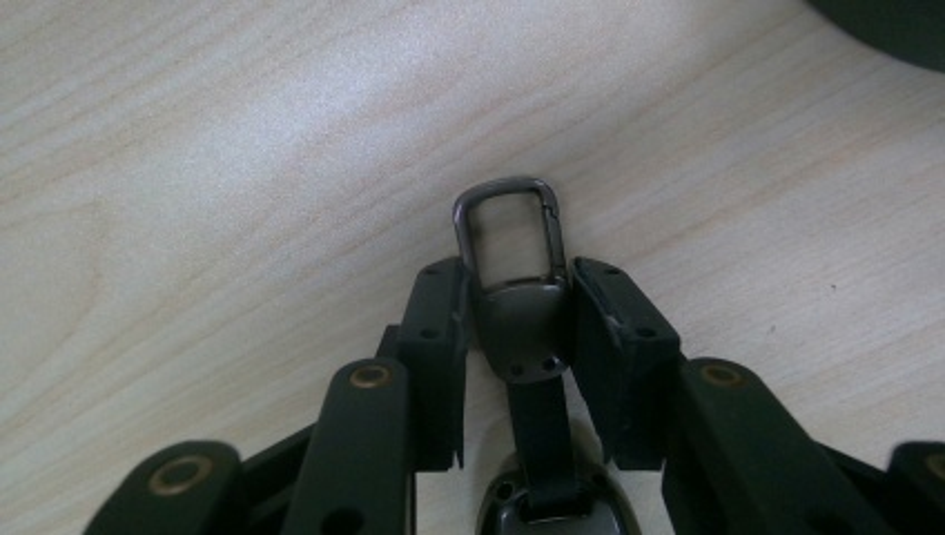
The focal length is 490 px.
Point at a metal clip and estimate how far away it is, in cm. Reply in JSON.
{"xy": [507, 228], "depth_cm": 10.2}
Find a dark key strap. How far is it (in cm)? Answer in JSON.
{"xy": [524, 335], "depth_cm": 8.9}
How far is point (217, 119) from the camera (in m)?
0.098
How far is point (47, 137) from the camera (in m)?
0.099
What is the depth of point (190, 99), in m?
0.097
